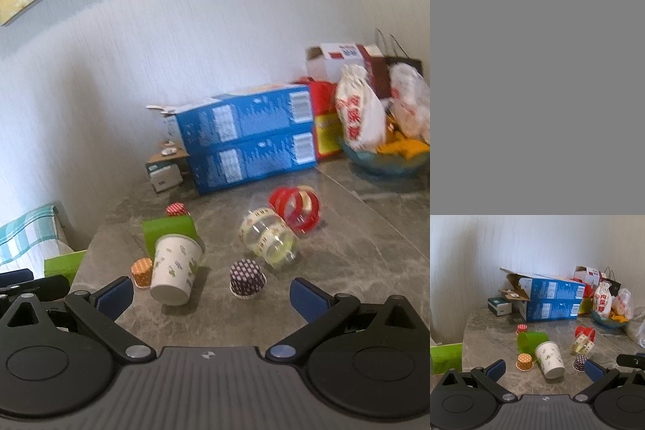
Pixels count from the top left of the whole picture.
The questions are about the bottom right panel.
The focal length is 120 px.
Seen from the camera, of the grey marble table at [487, 331] and the green plastic cup at [531, 341] the further one is the grey marble table.
Between the spot at [588, 363] and the tissue box at [499, 306], the one more in the foreground is the spot at [588, 363].
The tissue box at [499, 306] and the grey marble table at [487, 331] are 17 centimeters apart.
